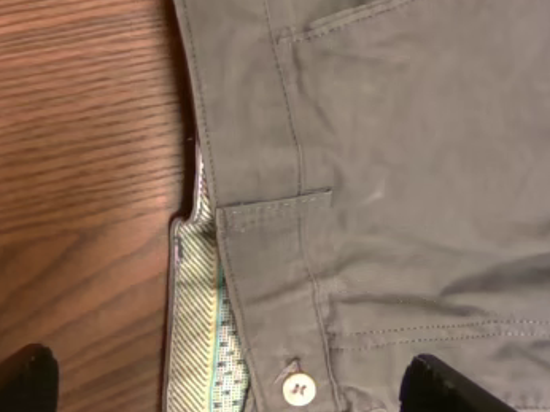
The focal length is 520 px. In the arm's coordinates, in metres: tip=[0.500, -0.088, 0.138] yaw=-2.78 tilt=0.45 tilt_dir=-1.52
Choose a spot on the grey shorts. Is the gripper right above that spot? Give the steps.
Grey shorts: at (463, 59)
Where the gripper would land: (185, 255)
Error right in the image ≈ 0.135 m
Error up in the image ≈ 0.096 m
Image right, in the arm's axes = (cos(yaw), sin(yaw)) = (cos(-2.78), sin(-2.78)) = (-0.935, -0.354)
Image up, in the arm's axes = (-sin(yaw), cos(yaw)) = (0.354, -0.935)
Move = error right × image right + error up × image up = 0.135 × (-0.935, -0.354) + 0.096 × (0.354, -0.935) = (-0.092, -0.138) m
Goal = tip + move = (0.500, -0.088) + (-0.092, -0.138) = (0.408, -0.226) m
Distance to move = √((-0.092)² + (-0.138)²) = 0.166 m
Lined up (within 0.02 m)? 0.166 ≥ 0.02, so no
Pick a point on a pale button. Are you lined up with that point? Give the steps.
Pale button: at (298, 388)
Where the gripper would land: (185, 255)
Error right in the image ≈ 0.053 m
Error up in the image ≈ -0.064 m
Image right, in the arm's axes = (cos(yaw), sin(yaw)) = (cos(-2.78), sin(-2.78)) = (-0.935, -0.354)
Image up, in the arm's axes = (-sin(yaw), cos(yaw)) = (0.354, -0.935)
Move = error right × image right + error up × image up = 0.053 × (-0.935, -0.354) + (-0.064) × (0.354, -0.935) = (-0.072, 0.041) m
Goal = tip + move = (0.500, -0.088) + (-0.072, 0.041) = (0.428, -0.047) m
Distance to move = √((-0.072)² + 0.041²) = 0.083 m
Lined up (within 0.02 m)? 0.083 ≥ 0.02, so no
